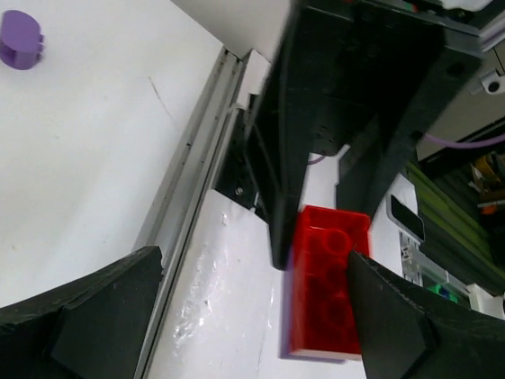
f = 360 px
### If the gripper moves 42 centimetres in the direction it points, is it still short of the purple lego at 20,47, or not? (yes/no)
no

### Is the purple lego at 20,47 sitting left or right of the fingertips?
left

